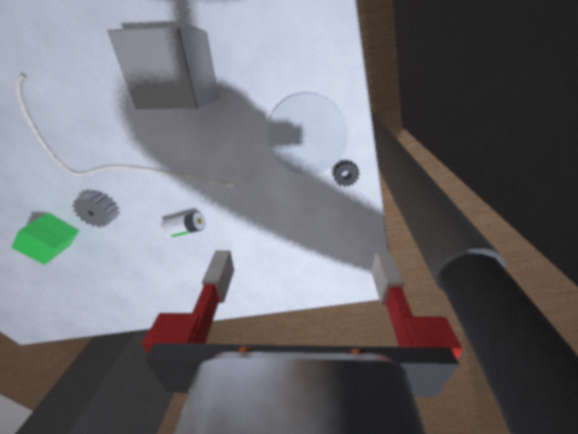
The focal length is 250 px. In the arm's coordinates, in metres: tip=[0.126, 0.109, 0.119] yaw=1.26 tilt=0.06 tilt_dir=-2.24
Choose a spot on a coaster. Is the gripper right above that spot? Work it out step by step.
Coaster: at (308, 134)
Going straight down, the gripper lands at: (312, 150)
Offset right in the picture ≈ -0.006 m
Offset up in the picture ≈ 0.018 m
Picture right, in the arm's axes = (cos(yaw), sin(yaw)) = (cos(1.26), sin(1.26)) = (0.306, 0.952)
Picture up, in the arm's axes = (-sin(yaw), cos(yaw)) = (-0.952, 0.306)
Move = offset right · picture right + offset up · picture up = -0.006 · (0.306, 0.952) + 0.018 · (-0.952, 0.306) = (-0.019, 0.000) m
New position = tip + move = (0.126, 0.109) + (-0.019, 0.000) = (0.107, 0.109) m
Distance to move = √((-0.019)² + 0.000²) = 0.019 m
Lined up (within 0.02 m)? 0.019 < 0.02, so yes
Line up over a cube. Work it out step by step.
Cube: at (166, 66)
Going straight down, the gripper lands at: (312, 150)
Offset right in the picture ≈ -0.115 m
Offset up in the picture ≈ 0.082 m
Picture right, in the arm's axes = (cos(yaw), sin(yaw)) = (cos(1.26), sin(1.26)) = (0.306, 0.952)
Picture up, in the arm's axes = (-sin(yaw), cos(yaw)) = (-0.952, 0.306)
Move = offset right · picture right + offset up · picture up = -0.115 · (0.306, 0.952) + 0.082 · (-0.952, 0.306) = (-0.113, -0.084) m
New position = tip + move = (0.126, 0.109) + (-0.113, -0.084) = (0.013, 0.025) m
Distance to move = √((-0.113)² + (-0.084)²) = 0.141 m
Already lined up (within 0.02 m)? 0.141 ≥ 0.02, so no
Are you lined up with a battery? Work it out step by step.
Battery: at (183, 225)
Going straight down, the gripper lands at: (312, 150)
Offset right in the picture ≈ -0.163 m
Offset up in the picture ≈ -0.095 m
Picture right, in the arm's axes = (cos(yaw), sin(yaw)) = (cos(1.26), sin(1.26)) = (0.306, 0.952)
Picture up, in the arm's axes = (-sin(yaw), cos(yaw)) = (-0.952, 0.306)
Move = offset right · picture right + offset up · picture up = -0.163 · (0.306, 0.952) + (-0.095) · (-0.952, 0.306) = (0.041, -0.184) m
New position = tip + move = (0.126, 0.109) + (0.041, -0.184) = (0.167, -0.075) m
Distance to move = √(0.041² + (-0.184)²) = 0.189 m
Lined up (within 0.02 m)? 0.189 ≥ 0.02, so no
